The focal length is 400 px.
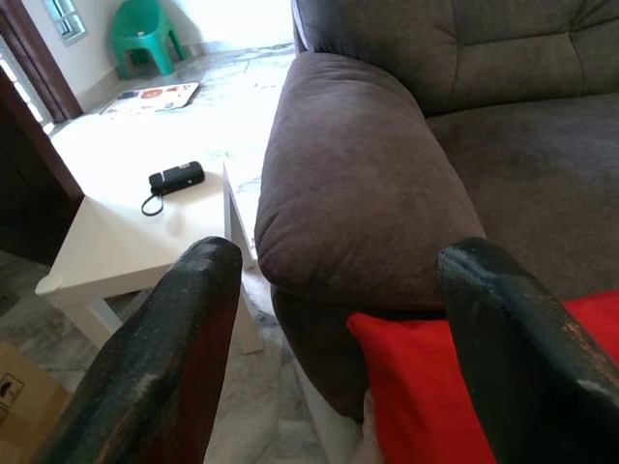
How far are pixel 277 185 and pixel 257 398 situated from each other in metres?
0.578

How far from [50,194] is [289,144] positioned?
690mm

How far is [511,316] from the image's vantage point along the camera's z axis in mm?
66

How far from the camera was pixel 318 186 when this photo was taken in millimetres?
422

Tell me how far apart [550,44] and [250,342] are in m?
0.899

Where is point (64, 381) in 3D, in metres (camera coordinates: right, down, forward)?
(-0.584, 0.360, 0.927)

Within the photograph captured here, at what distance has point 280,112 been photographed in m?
0.644

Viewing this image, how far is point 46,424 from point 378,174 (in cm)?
86.1

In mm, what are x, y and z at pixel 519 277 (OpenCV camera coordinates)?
(40, 9, 73)

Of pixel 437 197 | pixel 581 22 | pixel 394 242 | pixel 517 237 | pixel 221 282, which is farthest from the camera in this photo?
pixel 581 22

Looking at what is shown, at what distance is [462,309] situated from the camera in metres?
0.086

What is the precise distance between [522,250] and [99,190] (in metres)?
0.874

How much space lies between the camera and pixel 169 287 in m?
0.072

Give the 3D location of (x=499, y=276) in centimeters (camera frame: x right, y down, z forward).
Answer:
(3.6, 0.9, 7.4)

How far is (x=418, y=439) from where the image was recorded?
37.2 centimetres

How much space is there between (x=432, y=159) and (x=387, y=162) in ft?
0.295

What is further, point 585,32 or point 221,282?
point 585,32

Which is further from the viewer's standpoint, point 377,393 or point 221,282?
point 377,393

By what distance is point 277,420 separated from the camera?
0.806 meters

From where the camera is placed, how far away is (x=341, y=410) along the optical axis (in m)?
0.678

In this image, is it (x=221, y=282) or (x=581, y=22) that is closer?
(x=221, y=282)

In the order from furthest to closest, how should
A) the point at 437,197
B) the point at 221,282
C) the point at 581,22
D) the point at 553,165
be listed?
the point at 581,22
the point at 553,165
the point at 437,197
the point at 221,282

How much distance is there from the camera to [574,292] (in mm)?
461
